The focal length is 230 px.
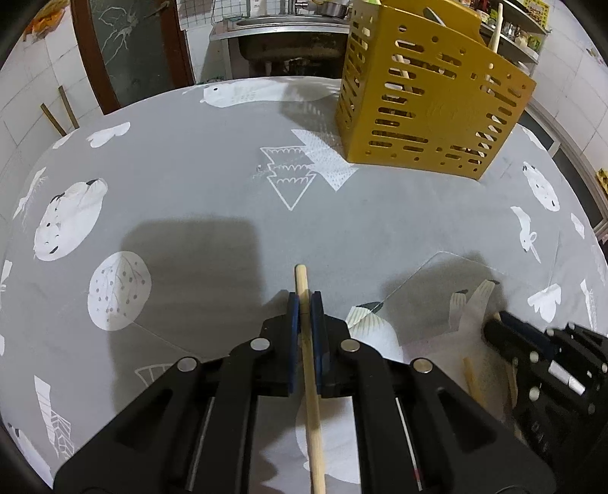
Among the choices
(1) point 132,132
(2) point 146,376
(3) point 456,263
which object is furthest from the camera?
(1) point 132,132

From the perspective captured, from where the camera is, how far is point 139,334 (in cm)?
10.6

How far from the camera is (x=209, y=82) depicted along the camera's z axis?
87.9cm

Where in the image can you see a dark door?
[133, 53]

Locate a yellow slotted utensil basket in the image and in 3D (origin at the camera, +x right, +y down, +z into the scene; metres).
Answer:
[433,102], at (0.092, -0.099, 0.125)

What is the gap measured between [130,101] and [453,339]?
1.73m

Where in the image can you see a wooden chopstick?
(310,364)

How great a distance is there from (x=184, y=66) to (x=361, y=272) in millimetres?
1464

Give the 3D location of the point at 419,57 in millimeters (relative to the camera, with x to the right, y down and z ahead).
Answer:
(71, -113, 96)

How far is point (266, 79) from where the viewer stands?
238mm

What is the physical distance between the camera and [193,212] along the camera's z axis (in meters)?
0.15

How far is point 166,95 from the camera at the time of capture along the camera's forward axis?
0.751 ft

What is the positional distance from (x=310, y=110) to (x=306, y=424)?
25.4 centimetres

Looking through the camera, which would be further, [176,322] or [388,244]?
[388,244]

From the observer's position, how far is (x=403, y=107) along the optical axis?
13.3 cm

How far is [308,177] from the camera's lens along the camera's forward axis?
0.17 m

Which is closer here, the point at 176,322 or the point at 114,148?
the point at 176,322

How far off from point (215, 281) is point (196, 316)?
0.02m

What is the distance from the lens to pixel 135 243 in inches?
5.25

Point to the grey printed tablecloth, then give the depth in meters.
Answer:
(198, 182), 0.160 meters

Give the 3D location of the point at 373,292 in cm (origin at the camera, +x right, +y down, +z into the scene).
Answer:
(4.0, 2.9, 12.9)
